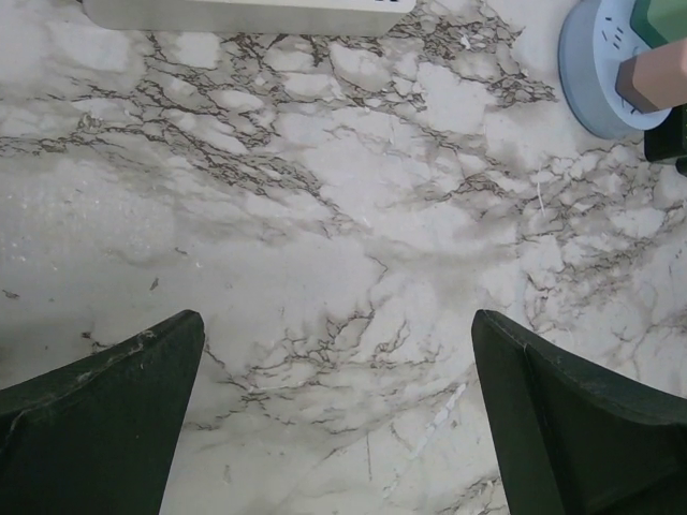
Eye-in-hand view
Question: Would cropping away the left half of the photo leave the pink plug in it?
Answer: Yes

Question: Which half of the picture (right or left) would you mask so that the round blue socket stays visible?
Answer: Left

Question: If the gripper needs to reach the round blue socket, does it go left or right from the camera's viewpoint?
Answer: Right

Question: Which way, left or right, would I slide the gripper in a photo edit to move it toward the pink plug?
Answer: Right

